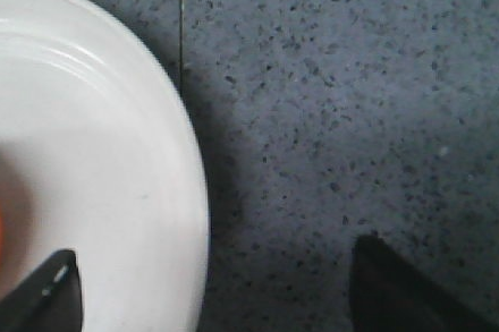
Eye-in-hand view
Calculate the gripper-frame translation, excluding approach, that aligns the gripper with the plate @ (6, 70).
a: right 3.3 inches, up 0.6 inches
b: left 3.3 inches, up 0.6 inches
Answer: b
